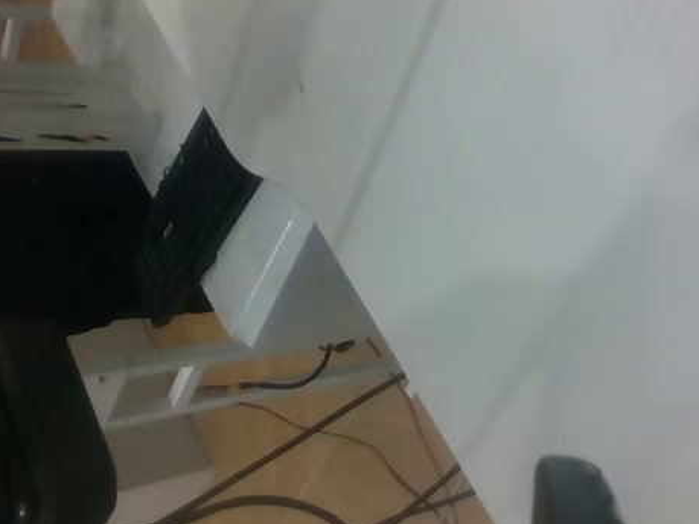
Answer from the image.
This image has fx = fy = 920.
- d_depth(pixel x=229, y=69, pixel x=507, y=303): 0.119 meters
- camera distance pixel x=206, y=227 minus the dark chair @ x=3, y=476: 0.703 meters
- depth at pixel x=271, y=415: 1.894 meters
